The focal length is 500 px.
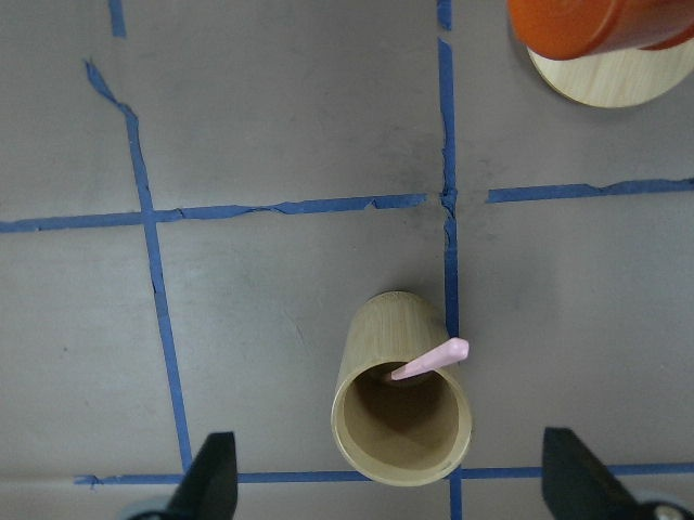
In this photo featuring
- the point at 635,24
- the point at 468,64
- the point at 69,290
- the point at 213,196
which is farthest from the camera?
the point at 69,290

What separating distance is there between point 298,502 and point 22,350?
0.915 feet

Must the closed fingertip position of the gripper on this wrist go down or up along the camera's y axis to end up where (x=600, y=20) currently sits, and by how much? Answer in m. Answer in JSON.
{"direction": "up", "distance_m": 0.154}

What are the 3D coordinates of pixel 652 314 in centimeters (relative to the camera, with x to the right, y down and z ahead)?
(23.3, 4.5, 38.9)

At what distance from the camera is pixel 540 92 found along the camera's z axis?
0.358 m

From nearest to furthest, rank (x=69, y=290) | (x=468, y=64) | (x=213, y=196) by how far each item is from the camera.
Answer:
(x=468, y=64) → (x=213, y=196) → (x=69, y=290)

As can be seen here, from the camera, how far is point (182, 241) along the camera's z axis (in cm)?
40.3

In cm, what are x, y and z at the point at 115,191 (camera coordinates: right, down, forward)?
(-18.9, -5.2, 39.8)

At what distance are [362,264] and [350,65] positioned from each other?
149mm

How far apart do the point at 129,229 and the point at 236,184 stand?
0.319 feet

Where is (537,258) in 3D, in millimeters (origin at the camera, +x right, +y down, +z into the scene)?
(141, 1, 385)

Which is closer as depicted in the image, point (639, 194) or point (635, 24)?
point (635, 24)

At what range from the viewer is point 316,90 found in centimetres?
36.9

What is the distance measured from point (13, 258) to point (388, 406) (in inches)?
13.10

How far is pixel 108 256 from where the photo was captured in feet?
1.347

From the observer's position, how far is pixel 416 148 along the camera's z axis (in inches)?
14.69

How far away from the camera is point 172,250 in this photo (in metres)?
0.406

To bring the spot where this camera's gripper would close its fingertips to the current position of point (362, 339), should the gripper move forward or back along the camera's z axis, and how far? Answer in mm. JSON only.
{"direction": "forward", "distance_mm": 160}

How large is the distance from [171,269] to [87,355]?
0.115m

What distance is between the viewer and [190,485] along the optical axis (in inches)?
4.49

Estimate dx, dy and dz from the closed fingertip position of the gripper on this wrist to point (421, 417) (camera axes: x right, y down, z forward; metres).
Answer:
(0.036, 0.052, 0.187)

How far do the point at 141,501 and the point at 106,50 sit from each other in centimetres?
39.3

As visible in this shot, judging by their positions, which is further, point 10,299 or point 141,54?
point 10,299

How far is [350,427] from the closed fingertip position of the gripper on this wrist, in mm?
155

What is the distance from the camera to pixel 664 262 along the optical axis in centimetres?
37.9

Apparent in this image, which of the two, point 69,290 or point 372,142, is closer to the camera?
point 372,142

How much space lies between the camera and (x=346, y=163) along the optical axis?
14.94 inches
